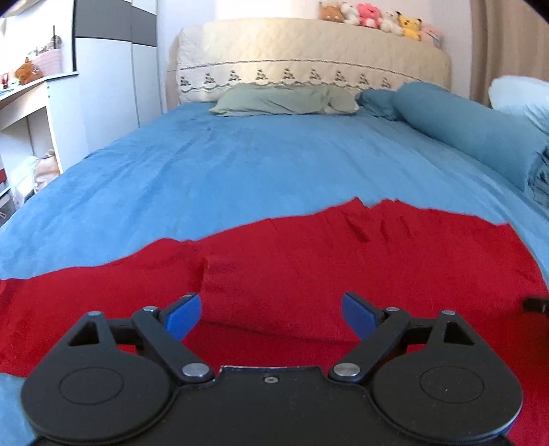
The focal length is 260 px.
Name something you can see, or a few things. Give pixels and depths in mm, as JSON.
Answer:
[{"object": "blue bedsheet", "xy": [257, 165], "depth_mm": 486}, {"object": "green pillow", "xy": [285, 99], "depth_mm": 1028}, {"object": "red garment", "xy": [308, 268], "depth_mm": 244}, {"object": "quilted headboard", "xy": [308, 68], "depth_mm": 1249}]

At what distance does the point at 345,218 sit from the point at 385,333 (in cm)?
25.4

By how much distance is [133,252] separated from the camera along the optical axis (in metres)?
0.262

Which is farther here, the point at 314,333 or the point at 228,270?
the point at 228,270

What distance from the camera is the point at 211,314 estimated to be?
7.74 inches

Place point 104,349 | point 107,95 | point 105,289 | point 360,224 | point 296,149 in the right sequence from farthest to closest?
point 107,95 → point 296,149 → point 360,224 → point 105,289 → point 104,349

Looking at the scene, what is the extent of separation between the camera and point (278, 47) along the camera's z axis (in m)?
1.194

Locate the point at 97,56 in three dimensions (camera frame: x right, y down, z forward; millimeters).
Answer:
(-737, -768, 664)

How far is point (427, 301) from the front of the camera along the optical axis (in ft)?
0.657

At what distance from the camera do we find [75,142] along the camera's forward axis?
643 mm

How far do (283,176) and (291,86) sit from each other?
0.971 meters

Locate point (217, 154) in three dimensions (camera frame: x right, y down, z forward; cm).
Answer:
(-12.6, -19.2, 54.6)

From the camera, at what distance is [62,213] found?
328mm

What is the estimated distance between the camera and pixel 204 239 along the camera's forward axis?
0.282m

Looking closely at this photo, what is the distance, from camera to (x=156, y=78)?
130.3cm

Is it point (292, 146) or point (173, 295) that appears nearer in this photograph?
point (173, 295)

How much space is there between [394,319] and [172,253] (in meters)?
0.234

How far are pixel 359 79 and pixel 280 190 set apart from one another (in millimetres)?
1345
